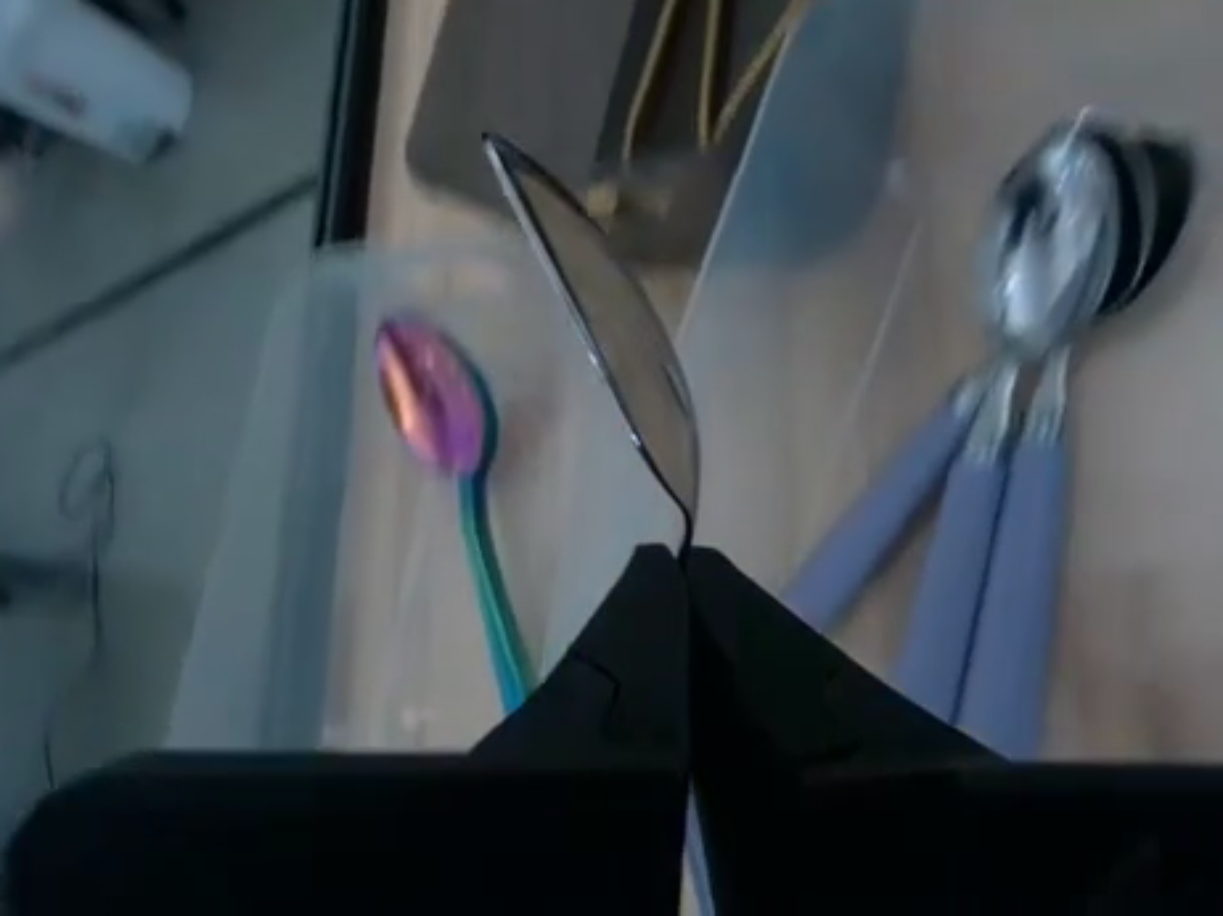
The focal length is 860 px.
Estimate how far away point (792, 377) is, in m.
0.27
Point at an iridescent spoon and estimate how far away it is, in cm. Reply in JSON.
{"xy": [435, 387], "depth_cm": 31.9}
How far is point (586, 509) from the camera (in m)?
0.31
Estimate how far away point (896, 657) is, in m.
0.23
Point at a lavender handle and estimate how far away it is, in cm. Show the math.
Location: (1007, 687)
Opposite edges: (985, 590), (1056, 598)
Span in the image = √((1056 − 985)² + (598 − 590)²) = 71 px
Actual span ≈ 1.7 cm
Distance from the camera = focal length × actual span ÷ span in the image = 860 × 1.7 ÷ 71 = 20.6 cm
